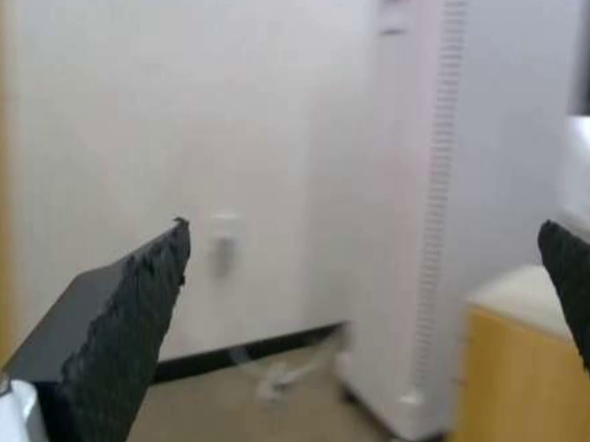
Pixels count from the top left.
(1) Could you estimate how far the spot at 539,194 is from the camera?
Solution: That's 1.065 m.
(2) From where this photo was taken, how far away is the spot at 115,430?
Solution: Maybe 0.090 m.
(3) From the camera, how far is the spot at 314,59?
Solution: It's 1.362 m away.
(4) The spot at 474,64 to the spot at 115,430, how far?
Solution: Straight line: 0.939 m.
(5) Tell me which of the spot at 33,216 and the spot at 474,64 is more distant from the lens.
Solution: Probably the spot at 33,216.
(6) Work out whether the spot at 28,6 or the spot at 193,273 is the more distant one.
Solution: The spot at 193,273 is more distant.
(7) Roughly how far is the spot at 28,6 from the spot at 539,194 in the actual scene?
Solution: ~1.266 m
